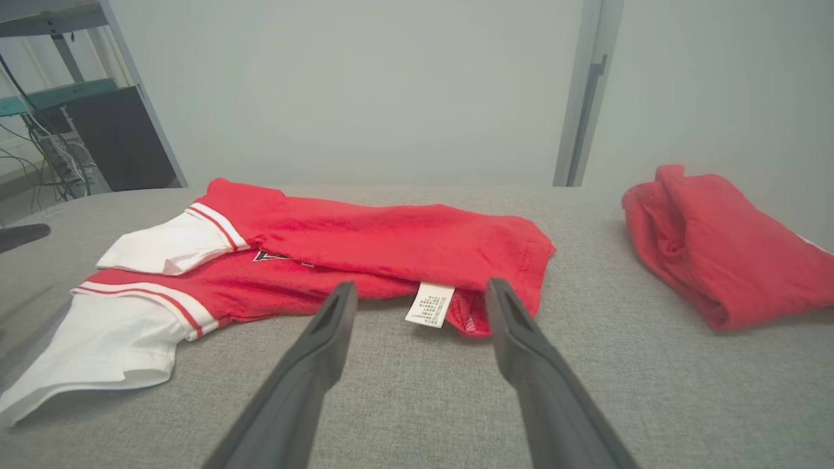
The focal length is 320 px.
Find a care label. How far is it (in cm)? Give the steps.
Location: (431, 305)
Opposite edges: (422, 325), (436, 284)
Size in the image = sqrt((436 - 422)**2 + (325 - 284)**2) = 43 px
Physical size ~ 3.0 cm
Distance from the camera = focal length * physical size / size in the image = 320 * 3.0 / 43 = 22.3 cm
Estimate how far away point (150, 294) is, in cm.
23.7
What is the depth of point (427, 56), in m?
0.62
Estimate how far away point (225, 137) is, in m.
0.77
